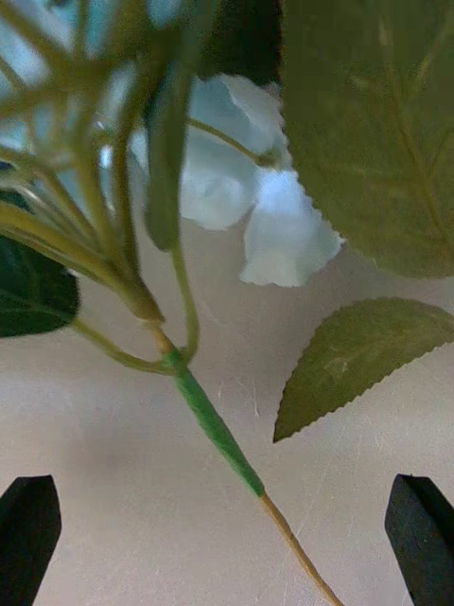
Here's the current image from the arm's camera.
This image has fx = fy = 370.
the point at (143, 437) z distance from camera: 0.118 m
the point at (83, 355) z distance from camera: 0.112 m
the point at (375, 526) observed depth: 0.132 m
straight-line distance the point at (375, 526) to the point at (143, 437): 0.090 m
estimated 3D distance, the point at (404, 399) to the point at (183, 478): 0.080 m
